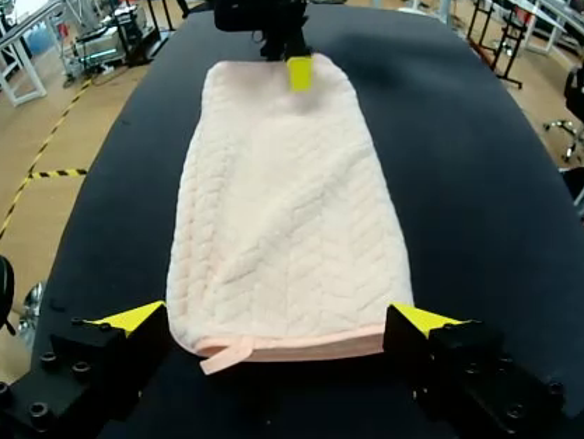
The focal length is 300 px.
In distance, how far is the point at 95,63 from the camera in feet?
5.619

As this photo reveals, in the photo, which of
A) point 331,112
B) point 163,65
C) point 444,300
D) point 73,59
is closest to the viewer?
point 444,300

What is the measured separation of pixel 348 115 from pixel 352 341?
0.234 m

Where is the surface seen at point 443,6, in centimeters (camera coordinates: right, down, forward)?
(122.0, -160.7, 164.0)

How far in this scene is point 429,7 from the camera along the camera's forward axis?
7.574 feet

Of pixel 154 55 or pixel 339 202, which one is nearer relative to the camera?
pixel 339 202

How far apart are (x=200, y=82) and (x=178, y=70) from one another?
69mm

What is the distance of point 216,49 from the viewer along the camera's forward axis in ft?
1.532

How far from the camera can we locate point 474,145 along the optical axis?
0.334m

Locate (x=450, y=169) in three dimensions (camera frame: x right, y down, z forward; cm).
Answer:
(18.8, -5.6, 31.2)

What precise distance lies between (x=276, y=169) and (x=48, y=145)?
6.444 feet

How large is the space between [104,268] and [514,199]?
465 millimetres

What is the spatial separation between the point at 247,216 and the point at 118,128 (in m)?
0.268

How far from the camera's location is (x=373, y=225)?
0.237 meters

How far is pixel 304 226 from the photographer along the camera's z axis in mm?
239

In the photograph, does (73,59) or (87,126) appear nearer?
(87,126)

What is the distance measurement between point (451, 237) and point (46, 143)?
7.078ft

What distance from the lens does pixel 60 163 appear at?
131.2 centimetres

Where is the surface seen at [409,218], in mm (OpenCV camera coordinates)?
(117, 0, 280)

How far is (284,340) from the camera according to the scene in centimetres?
18.8

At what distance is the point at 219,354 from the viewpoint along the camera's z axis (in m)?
0.187

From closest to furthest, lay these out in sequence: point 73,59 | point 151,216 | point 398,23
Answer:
point 151,216 → point 398,23 → point 73,59
